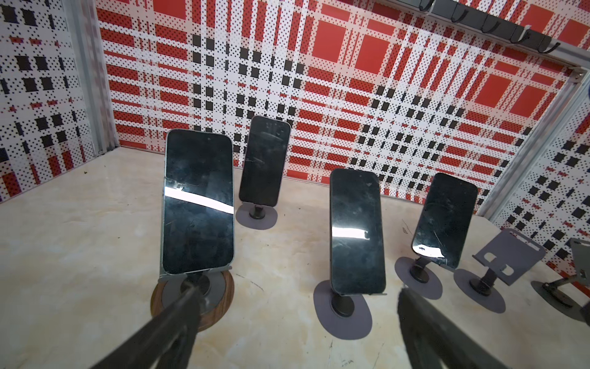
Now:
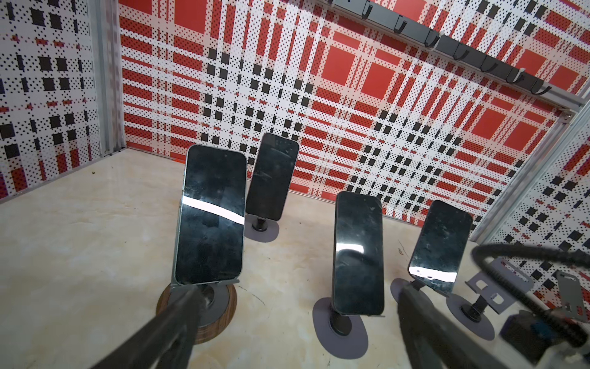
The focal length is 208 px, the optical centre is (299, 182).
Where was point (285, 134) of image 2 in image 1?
[279, 119]
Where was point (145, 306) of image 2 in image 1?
[140, 298]
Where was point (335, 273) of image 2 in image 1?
[332, 253]
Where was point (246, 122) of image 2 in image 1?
[238, 110]
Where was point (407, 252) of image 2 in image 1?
[410, 231]
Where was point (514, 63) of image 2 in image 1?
[518, 21]
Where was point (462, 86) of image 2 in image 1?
[463, 52]
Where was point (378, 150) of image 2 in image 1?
[377, 129]
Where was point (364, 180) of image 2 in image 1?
[364, 161]
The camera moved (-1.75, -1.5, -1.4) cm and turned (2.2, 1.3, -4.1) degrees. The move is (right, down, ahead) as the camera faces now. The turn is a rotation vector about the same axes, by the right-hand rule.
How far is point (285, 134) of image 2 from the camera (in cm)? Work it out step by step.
In image 1: (279, 119)
Lens distortion: small
Corrected for the turn = (279, 119) rotated by (-2.2, -1.3, 4.1) degrees = (279, 126)
Shift in y = 126 - 134 = -8 px, too small to triangulate
Estimated depth: about 60.9 cm
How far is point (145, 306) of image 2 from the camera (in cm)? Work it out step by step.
In image 1: (140, 298)
Lens distortion: small, but non-square pixels can throw off triangulation
Estimated depth: about 25.1 cm
